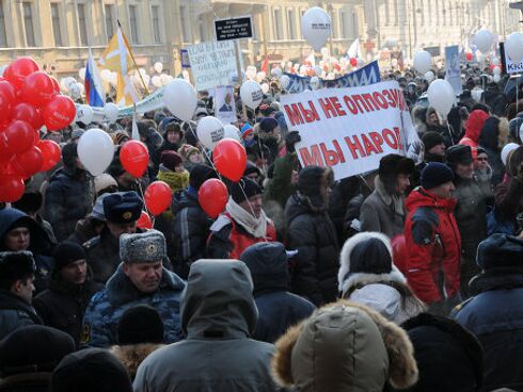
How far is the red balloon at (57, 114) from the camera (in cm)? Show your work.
Edges: (58, 94), (58, 130)
Actual span ≈ 28.4 cm
Span in pixels = 130 - 94 = 36 px
Focal length ≈ 1090 px
Distance = focal length · actual span / span in pixels = 1090 · 28.4 / 36 = 859.9 cm
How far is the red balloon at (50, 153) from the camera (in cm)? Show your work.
Edges: (47, 139), (47, 171)
Actual span ≈ 24.9 cm
Span in pixels = 171 - 139 = 32 px
Distance = focal length · actual span / span in pixels = 1090 · 24.9 / 32 = 848.2 cm
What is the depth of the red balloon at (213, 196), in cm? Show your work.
Edges: (213, 178), (213, 219)
Actual span ≈ 28.8 cm
Span in pixels = 219 - 178 = 41 px
Distance = focal length · actual span / span in pixels = 1090 · 28.8 / 41 = 765.7 cm
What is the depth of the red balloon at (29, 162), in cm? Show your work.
Edges: (13, 169), (41, 153)
Actual span ≈ 21.6 cm
Span in pixels = √((41 - 13)² + (169 - 153)²) = 32 px
Distance = focal length · actual span / span in pixels = 1090 · 21.6 / 32 = 735.8 cm
